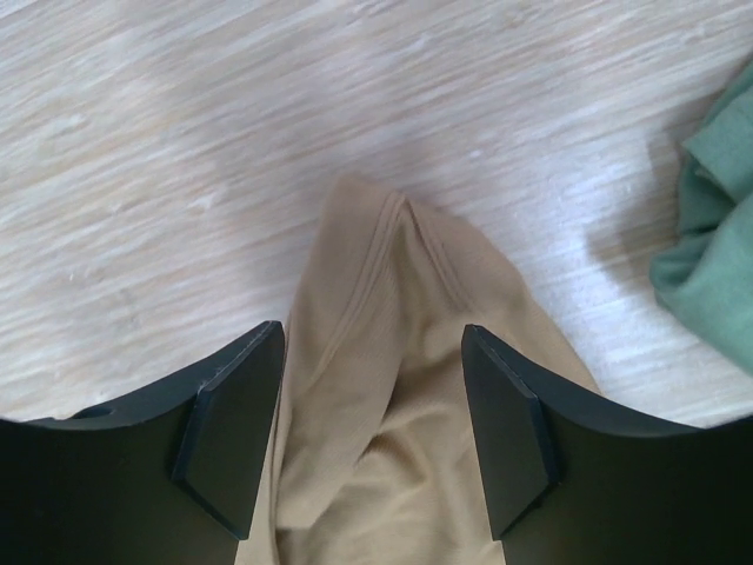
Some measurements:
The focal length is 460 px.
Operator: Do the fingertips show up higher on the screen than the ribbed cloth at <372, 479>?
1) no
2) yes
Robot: 2
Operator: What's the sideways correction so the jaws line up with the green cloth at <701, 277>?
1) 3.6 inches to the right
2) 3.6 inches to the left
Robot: 1
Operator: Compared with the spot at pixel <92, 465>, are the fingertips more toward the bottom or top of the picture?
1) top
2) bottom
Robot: 1
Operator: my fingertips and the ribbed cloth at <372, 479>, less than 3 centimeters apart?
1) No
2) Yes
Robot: 1
